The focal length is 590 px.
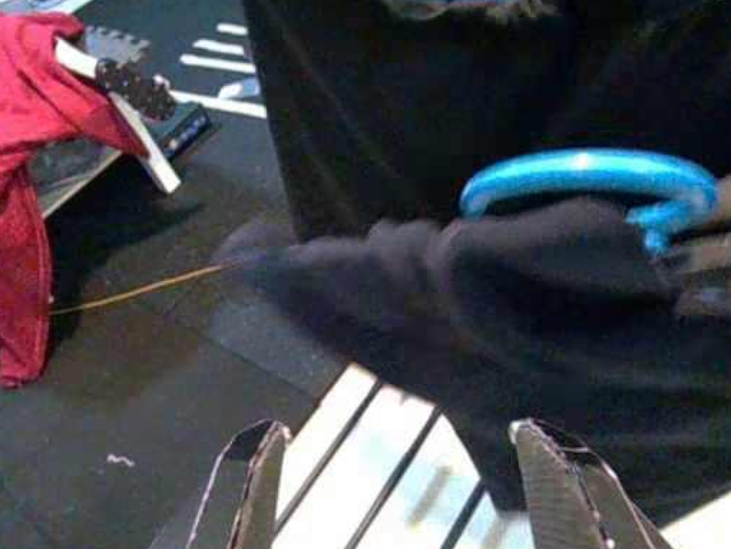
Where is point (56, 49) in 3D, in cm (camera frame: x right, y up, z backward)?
(-62.6, 45.5, -117.2)

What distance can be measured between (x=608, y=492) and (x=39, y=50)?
4.525 feet

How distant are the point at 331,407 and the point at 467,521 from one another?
338 millimetres

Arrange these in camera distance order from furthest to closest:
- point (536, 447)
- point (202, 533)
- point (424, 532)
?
point (424, 532) → point (536, 447) → point (202, 533)

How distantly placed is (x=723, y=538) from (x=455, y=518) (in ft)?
1.229

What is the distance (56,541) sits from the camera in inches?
38.98

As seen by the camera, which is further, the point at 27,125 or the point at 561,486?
the point at 27,125

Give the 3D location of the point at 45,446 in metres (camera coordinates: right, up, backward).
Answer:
(-0.638, -0.343, -1.126)

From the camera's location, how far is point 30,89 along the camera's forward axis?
115.3 centimetres

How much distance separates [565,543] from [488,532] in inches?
34.48

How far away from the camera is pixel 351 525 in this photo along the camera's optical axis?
2.992ft

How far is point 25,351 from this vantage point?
121.9 cm

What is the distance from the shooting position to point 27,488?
42.23 inches

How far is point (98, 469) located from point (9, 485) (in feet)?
0.617

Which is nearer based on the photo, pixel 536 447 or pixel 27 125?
pixel 536 447

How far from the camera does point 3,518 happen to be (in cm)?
104.2

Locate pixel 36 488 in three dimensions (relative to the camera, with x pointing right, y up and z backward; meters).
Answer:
(-0.624, -0.405, -1.069)

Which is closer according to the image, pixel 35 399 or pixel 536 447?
pixel 536 447

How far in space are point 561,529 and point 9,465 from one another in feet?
4.300

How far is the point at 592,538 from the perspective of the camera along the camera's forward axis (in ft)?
0.249

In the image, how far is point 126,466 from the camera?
105.6 cm

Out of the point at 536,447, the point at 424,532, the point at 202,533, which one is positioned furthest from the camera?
the point at 424,532

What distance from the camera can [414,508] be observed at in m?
0.912
